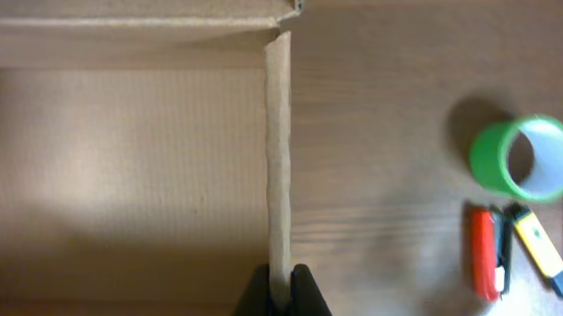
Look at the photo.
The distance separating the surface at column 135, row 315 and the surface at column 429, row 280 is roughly 335 millimetres.
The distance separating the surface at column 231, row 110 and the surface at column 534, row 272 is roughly 436 millimetres.
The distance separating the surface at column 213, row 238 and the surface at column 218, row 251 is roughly 8 millimetres.
